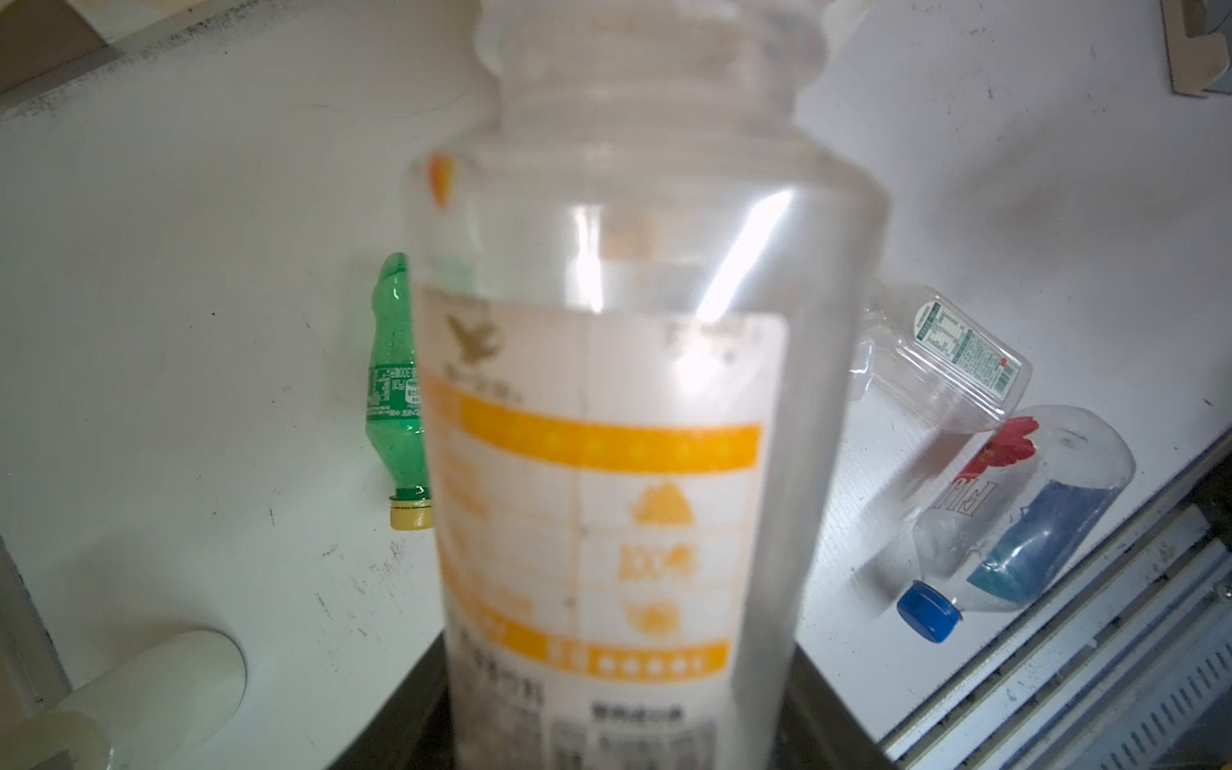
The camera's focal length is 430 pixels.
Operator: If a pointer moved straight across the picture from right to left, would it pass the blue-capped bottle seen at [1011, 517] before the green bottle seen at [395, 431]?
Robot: yes
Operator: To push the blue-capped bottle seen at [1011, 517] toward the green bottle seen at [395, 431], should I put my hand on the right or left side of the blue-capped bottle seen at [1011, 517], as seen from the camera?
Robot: right
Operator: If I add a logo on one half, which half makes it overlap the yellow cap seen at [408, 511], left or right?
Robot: left
